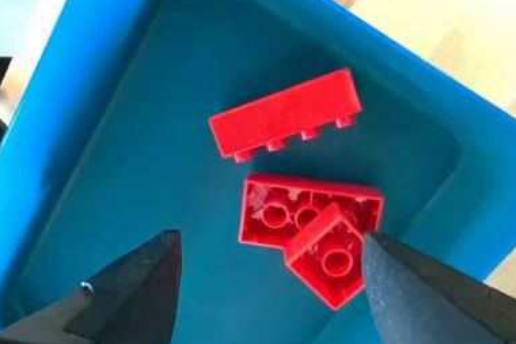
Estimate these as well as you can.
If the robot picked up the glossy red studded plastic brick @ (x=285, y=200), it would carry it to the blue tray @ (x=192, y=30) by moving it to the left in the frame.
Toward the glossy red studded plastic brick @ (x=285, y=200), the longer red block @ (x=315, y=104) must move in the image in this vertical direction: down.
Since the longer red block @ (x=315, y=104) won't move, the blue tray @ (x=192, y=30) must go to the right in the image to meet it.
The answer for where the blue tray @ (x=192, y=30) is vertically in the image relative to the longer red block @ (x=315, y=104) is up.
